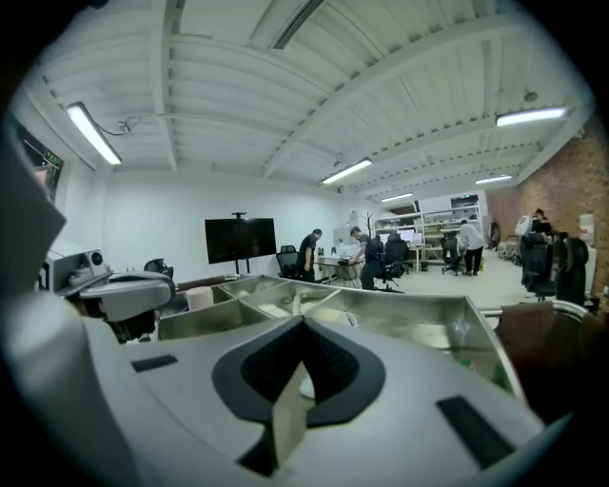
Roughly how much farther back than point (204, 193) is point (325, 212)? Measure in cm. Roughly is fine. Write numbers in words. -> One hundred fifty-five centimetres.
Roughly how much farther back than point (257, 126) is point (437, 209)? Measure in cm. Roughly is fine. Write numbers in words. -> One hundred seventy-five centimetres.
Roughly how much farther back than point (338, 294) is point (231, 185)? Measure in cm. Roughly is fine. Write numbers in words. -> Two hundred twenty-six centimetres.
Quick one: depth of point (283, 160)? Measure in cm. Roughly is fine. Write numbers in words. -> Two hundred thirty-nine centimetres.
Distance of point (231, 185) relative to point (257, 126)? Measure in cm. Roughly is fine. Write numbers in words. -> One hundred thirty-five centimetres.
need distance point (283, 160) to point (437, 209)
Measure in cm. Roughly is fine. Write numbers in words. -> Four hundred sixty centimetres.
